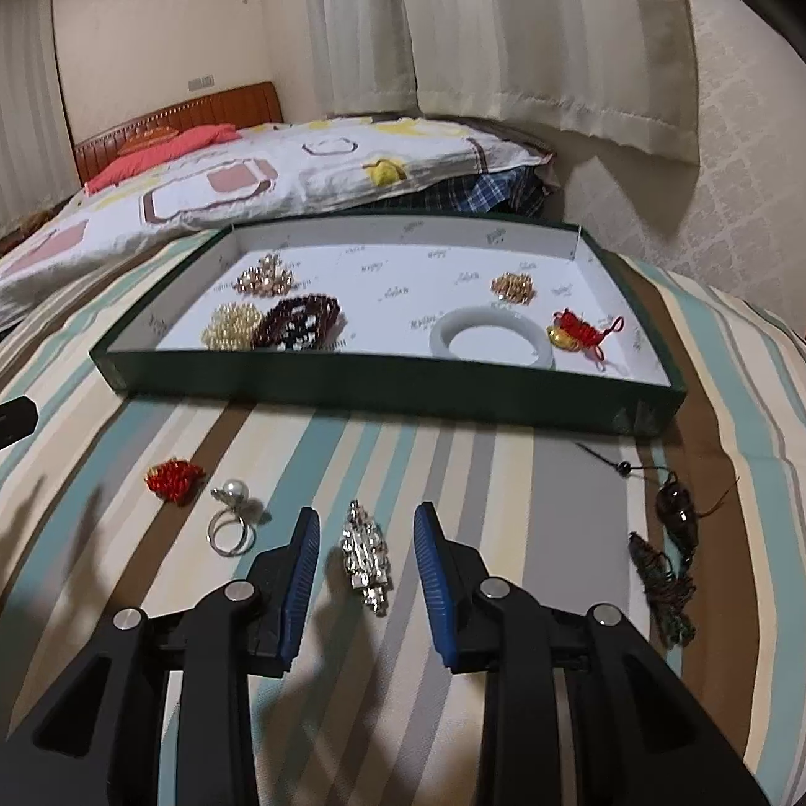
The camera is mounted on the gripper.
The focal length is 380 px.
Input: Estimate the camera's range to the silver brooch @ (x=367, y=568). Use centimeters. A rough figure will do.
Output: 13 centimetres
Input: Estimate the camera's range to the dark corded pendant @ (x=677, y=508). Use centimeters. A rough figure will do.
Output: 12 centimetres
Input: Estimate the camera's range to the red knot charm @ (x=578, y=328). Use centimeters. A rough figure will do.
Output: 20 centimetres
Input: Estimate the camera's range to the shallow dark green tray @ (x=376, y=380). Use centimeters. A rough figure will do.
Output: 16 centimetres
